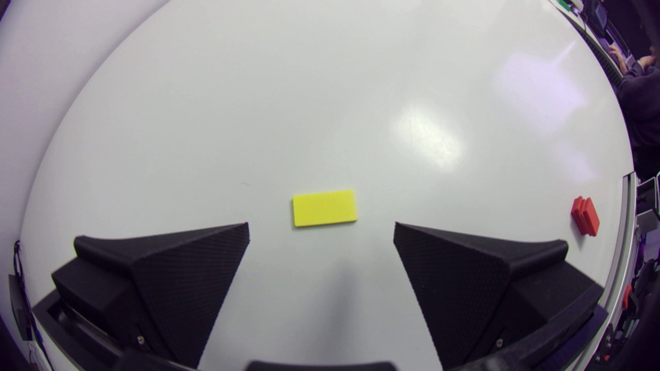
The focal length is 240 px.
- Width of the single yellow brick at (325, 207) greater than 4cm?
- no
- Looking at this picture, how long is the single yellow brick at (325, 207)? Roughly is fine.
- 4cm
